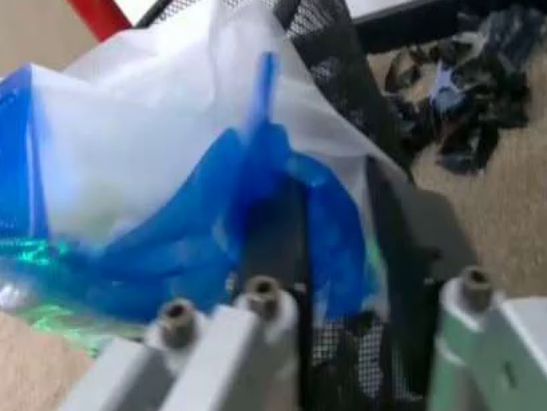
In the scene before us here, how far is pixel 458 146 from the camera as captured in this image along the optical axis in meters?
0.446

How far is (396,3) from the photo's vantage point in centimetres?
56.8

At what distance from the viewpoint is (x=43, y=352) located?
2.841 feet

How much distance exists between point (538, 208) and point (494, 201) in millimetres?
39

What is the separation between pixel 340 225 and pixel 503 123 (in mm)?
371

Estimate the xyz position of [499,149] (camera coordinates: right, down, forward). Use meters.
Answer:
(0.223, -0.041, 0.418)

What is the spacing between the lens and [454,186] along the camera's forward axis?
0.433 metres

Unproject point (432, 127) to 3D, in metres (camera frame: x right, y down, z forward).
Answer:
(0.179, -0.065, 0.481)

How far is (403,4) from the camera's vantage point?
1.837ft

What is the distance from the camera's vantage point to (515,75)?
436 millimetres

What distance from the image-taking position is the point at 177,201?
0.385 feet

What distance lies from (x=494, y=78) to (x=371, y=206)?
40.1 centimetres

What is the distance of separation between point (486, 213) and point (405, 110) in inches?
6.25

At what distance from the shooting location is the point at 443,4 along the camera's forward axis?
520 mm

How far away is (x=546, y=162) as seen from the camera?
1.249ft

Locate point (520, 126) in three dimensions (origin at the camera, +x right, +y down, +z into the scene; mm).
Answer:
(242, -58, 413)
